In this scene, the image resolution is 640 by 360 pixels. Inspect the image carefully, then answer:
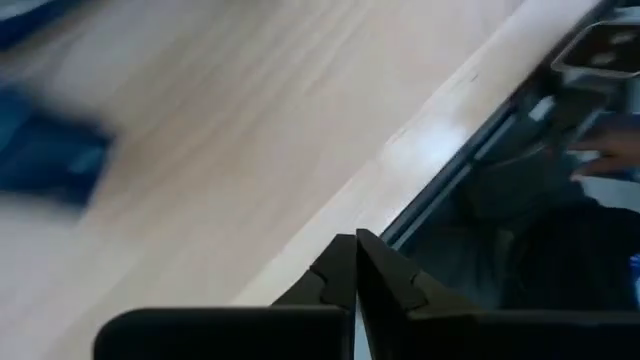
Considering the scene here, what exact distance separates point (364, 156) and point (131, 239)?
10.9 cm

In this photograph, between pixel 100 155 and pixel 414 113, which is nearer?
pixel 100 155

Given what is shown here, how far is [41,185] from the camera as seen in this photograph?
0.341 ft

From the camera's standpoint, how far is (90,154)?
108 millimetres

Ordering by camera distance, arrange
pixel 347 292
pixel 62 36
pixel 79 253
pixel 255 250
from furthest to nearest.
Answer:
pixel 255 250 → pixel 79 253 → pixel 62 36 → pixel 347 292

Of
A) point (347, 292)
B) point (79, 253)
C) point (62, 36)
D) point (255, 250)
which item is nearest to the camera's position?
point (347, 292)

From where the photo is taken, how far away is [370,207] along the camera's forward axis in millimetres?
178

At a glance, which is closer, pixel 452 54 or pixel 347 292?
pixel 347 292

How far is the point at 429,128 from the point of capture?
0.583 feet

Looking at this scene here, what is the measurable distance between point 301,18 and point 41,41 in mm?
83

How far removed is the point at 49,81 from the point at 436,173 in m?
0.181

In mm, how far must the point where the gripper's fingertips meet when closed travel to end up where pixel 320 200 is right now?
53

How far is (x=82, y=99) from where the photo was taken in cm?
10.1

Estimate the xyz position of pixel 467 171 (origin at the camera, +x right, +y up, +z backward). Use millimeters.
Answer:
(92, 7, -205)

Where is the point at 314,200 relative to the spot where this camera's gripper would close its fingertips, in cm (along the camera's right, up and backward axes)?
(-1.4, 1.1, -4.9)

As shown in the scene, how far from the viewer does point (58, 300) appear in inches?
4.68

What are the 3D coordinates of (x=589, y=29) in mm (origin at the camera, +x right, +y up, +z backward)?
(159, 91, -191)

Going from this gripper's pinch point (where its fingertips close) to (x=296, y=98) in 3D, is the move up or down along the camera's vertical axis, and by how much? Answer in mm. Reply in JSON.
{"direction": "up", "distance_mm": 55}

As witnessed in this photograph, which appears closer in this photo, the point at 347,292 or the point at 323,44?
the point at 347,292

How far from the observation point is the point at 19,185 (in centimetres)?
10.1

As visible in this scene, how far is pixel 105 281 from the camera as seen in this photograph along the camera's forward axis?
0.409 ft

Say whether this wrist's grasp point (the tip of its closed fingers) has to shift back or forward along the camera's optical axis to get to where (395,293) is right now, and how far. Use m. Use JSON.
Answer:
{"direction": "back", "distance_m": 0.045}

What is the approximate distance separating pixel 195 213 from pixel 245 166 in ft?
0.092

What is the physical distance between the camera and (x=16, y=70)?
0.092 metres

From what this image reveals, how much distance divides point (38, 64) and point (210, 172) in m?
0.060

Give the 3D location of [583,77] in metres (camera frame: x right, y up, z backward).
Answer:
(0.144, 0.059, -0.177)

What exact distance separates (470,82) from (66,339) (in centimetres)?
22.4
